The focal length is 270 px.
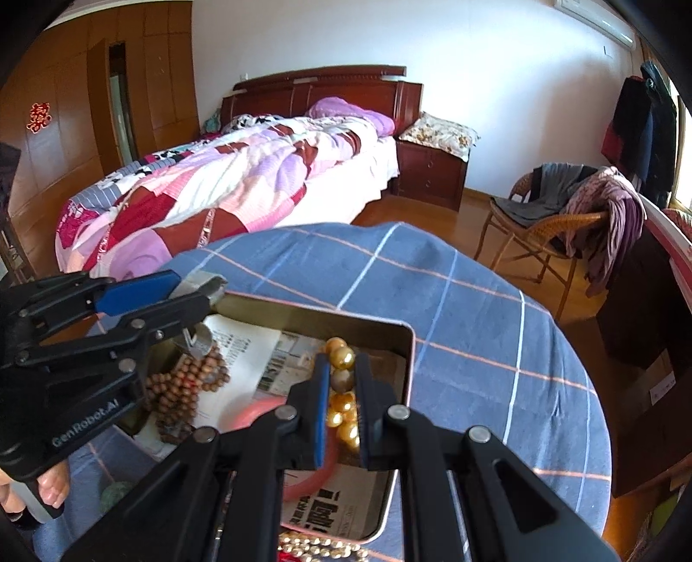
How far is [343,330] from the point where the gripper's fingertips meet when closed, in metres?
0.079

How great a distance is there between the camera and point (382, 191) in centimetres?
190.9

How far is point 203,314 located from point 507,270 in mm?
1475

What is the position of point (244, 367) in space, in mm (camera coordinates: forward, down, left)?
(209, 61, 79)

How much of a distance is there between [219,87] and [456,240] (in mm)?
2988

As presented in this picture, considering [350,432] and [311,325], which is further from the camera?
[311,325]

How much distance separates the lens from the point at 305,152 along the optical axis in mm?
866

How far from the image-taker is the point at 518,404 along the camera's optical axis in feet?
0.542

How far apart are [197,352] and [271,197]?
625 mm

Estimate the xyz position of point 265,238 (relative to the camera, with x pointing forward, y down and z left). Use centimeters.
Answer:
(33.3, -7.4, 9.4)

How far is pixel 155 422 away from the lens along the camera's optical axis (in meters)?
0.159

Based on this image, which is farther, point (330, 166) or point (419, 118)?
point (419, 118)

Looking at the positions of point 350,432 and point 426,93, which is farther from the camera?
point 426,93

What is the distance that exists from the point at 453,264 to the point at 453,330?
0.312 ft

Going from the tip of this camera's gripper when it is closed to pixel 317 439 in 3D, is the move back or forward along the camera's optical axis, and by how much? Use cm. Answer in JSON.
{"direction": "back", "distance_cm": 6.4}

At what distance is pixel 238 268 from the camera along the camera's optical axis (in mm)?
296

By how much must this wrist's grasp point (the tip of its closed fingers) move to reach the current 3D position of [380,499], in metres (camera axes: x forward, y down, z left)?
(0.000, 0.092, -0.026)

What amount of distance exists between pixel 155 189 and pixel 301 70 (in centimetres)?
197.0

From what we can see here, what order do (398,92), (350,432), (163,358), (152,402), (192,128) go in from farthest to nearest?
(192,128), (398,92), (163,358), (152,402), (350,432)

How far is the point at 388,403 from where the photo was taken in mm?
77

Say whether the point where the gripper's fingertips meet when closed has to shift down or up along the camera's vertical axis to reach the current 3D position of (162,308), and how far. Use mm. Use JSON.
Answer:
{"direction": "up", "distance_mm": 30}

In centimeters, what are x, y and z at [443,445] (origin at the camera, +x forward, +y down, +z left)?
(6.1, 4.2, -3.0)

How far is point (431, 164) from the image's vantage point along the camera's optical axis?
161.8 cm

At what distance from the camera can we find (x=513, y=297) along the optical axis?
24.6cm

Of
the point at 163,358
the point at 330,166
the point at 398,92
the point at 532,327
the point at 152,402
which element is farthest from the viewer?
the point at 398,92

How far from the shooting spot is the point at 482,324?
0.228 metres

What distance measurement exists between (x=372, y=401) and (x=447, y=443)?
2.7cm
